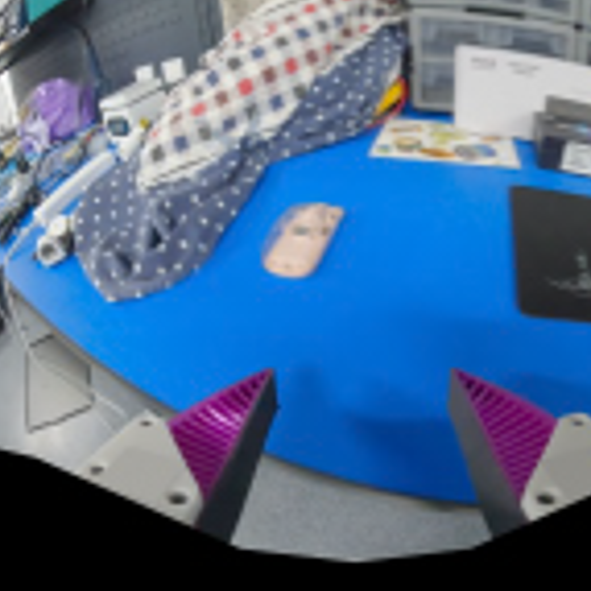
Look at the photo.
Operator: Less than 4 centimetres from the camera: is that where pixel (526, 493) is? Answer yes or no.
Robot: no
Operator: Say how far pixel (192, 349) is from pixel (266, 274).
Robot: Roughly 10.1 centimetres.
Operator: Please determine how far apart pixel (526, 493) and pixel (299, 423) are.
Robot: They're about 18.0 centimetres apart.
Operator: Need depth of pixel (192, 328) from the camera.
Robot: 31.1 centimetres from the camera.
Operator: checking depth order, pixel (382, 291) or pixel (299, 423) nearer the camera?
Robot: Going with pixel (299, 423).
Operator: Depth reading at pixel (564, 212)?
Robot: That's 31.5 centimetres.
